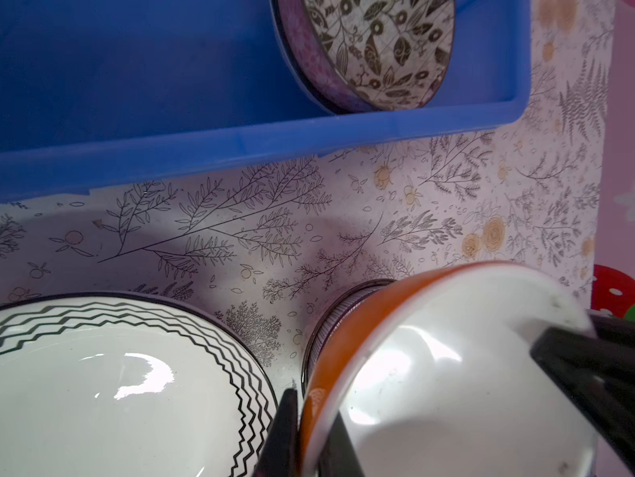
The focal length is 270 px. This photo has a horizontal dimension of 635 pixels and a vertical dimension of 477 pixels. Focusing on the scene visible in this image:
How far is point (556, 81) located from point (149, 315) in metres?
0.489

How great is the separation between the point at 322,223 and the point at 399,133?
10.9 centimetres

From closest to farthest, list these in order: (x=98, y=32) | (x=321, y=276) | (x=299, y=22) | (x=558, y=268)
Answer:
(x=299, y=22) → (x=98, y=32) → (x=321, y=276) → (x=558, y=268)

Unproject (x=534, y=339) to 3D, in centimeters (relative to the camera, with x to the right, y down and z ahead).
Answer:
(8.4, 3.7, 10.4)

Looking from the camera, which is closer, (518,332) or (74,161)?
(74,161)

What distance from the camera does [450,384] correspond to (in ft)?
0.411

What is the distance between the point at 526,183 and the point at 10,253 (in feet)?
1.585

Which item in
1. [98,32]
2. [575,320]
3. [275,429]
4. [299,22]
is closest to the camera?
[275,429]

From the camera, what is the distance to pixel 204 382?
0.584 feet

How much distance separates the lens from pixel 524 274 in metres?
0.082

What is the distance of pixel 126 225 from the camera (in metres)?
0.170

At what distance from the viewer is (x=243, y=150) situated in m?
0.102

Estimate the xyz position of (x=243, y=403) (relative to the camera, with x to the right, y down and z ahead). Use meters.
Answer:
(-0.052, 0.108, 0.181)

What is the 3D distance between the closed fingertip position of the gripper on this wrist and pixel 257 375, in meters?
0.084

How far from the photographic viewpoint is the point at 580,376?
95 millimetres

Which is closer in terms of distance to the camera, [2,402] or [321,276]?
[2,402]

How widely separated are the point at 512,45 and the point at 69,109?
0.259 meters

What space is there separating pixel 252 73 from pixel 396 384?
20.2cm

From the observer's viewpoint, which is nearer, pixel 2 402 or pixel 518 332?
pixel 518 332

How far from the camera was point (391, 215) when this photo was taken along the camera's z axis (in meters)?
0.259

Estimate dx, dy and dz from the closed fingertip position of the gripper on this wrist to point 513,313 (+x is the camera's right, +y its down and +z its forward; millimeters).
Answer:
(78, -28, 11)

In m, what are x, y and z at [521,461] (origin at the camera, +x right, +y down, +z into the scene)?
(0.085, 0.087, 0.110)

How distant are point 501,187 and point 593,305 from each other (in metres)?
0.373

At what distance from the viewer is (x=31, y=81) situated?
142 millimetres

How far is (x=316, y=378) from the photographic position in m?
0.078

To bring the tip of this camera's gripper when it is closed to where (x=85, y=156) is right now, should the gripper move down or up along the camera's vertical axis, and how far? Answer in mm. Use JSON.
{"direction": "up", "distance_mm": 79}

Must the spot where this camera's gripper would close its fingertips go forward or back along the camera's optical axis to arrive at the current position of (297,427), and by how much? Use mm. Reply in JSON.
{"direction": "back", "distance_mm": 22}
